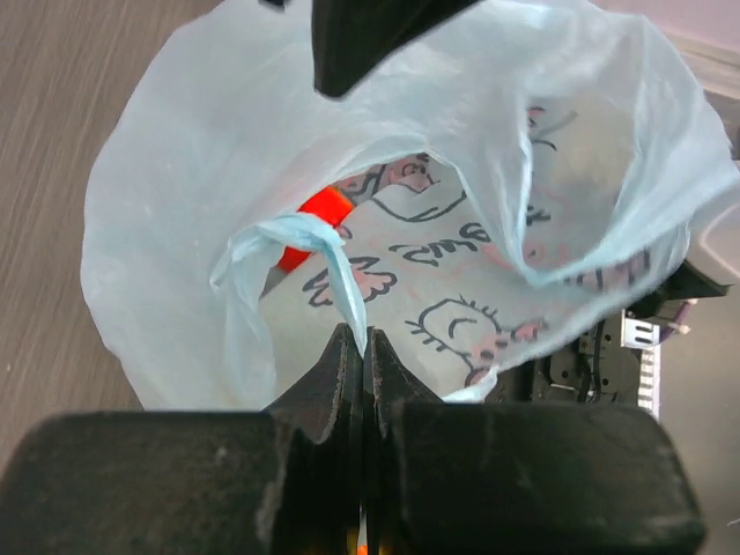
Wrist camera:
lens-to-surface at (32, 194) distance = 35.7 cm
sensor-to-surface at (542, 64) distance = 26.9 cm
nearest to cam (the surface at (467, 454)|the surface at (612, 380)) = the surface at (467, 454)
